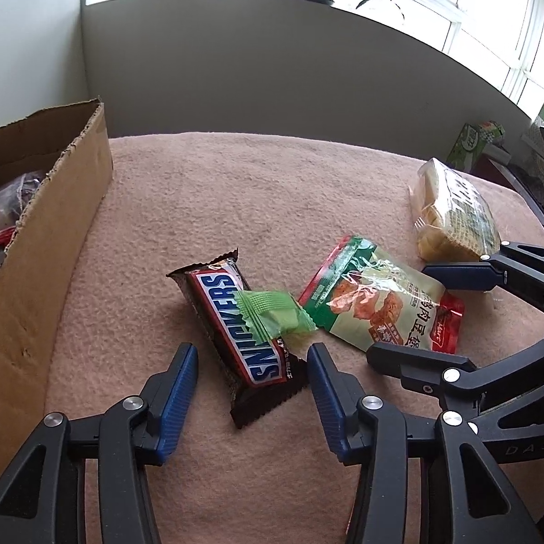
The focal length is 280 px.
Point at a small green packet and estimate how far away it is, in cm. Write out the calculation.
Location: (271, 314)
Edge pixels: (270, 291), (280, 335)
Span in the image = sqrt((280 - 270)^2 + (335 - 291)^2) = 45 px
True span: about 2.0 cm
Depth = focal length * true span / span in the image = 280 * 2.0 / 45 = 12.4 cm
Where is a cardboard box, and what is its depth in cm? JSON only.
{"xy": [57, 220], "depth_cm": 10.6}
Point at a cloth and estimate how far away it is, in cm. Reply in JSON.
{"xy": [264, 493], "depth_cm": 8.7}
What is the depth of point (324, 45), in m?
0.463
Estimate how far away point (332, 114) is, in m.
0.618
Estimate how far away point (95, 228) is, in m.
0.159
